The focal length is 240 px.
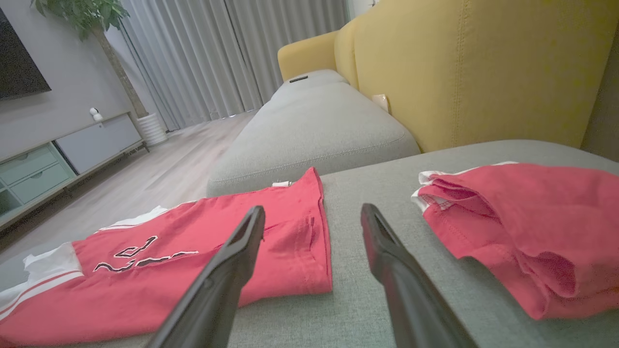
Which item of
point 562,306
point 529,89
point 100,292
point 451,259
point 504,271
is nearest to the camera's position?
point 562,306

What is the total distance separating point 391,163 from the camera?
1.247 ft

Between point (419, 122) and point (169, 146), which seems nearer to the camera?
point (419, 122)

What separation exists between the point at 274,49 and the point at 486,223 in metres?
3.724

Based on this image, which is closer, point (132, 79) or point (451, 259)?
point (451, 259)

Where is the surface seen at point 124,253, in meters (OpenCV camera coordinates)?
(-0.247, 0.080, 0.311)

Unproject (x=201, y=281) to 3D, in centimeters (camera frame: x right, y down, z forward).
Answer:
(-3.2, 2.6, 7.0)

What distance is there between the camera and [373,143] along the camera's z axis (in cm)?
56.0

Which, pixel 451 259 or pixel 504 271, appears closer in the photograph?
pixel 504 271

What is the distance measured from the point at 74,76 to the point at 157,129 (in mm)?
940

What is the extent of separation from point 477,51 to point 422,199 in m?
0.355

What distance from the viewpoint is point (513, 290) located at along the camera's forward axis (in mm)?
146

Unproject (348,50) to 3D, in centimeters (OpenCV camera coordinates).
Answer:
(24.2, -89.2, 147.2)

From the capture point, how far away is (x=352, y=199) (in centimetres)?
29.7

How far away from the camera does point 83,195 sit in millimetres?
1962

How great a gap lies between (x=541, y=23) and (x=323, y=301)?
0.544 meters

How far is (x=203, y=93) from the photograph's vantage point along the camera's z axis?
3.539 metres

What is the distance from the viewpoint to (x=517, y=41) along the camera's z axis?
37.8 cm

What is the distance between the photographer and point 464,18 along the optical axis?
0.386m

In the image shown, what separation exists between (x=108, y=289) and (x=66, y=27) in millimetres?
3670

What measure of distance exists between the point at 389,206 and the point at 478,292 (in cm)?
12.0

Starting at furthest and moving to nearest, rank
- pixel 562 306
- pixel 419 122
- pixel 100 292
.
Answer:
pixel 419 122
pixel 100 292
pixel 562 306

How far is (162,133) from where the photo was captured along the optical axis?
3.133 metres
